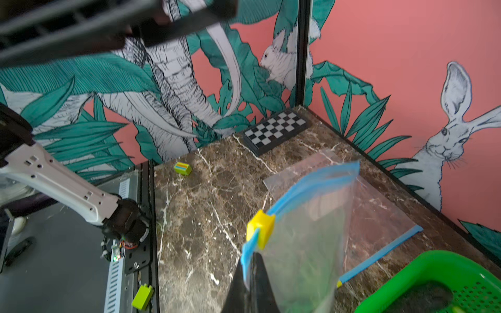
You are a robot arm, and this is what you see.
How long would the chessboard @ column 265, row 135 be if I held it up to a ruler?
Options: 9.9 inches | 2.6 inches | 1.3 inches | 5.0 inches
9.9 inches
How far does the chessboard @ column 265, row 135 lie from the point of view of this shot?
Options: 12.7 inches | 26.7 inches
26.7 inches
